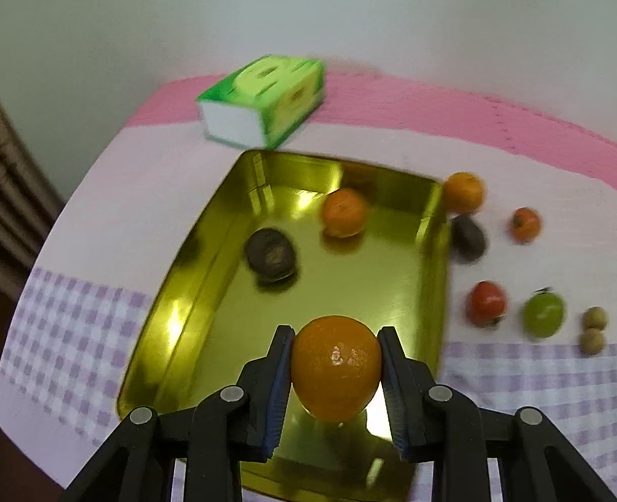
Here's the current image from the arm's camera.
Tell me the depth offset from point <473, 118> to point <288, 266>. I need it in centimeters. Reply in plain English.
That's about -13.3 cm.
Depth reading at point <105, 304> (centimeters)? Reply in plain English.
Point <105, 304> sits about 23.6 cm away.
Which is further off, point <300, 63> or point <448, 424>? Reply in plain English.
Point <300, 63>, it's more distant.
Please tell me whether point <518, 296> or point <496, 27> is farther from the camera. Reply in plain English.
Point <496, 27>, I'd say.
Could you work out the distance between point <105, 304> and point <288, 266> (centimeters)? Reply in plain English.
roughly 17.6 cm
